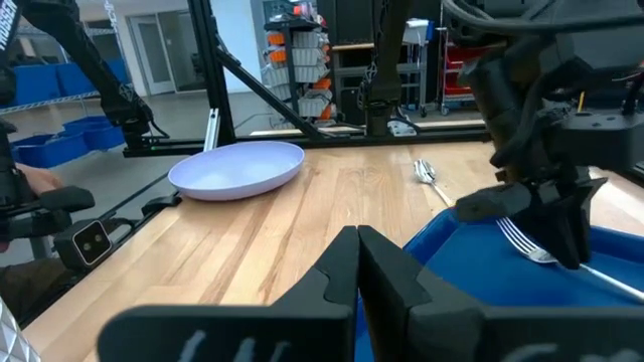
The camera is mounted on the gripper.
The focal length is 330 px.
three-part gripper move to the fork @ (521,242) (mm; count left and down and forward as positive): [-200, 124, 202]
